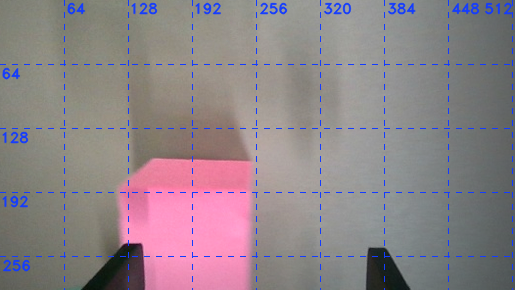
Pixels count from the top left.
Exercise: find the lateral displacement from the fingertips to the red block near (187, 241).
32 mm to the left.
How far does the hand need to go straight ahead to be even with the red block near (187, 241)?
About 10 mm.
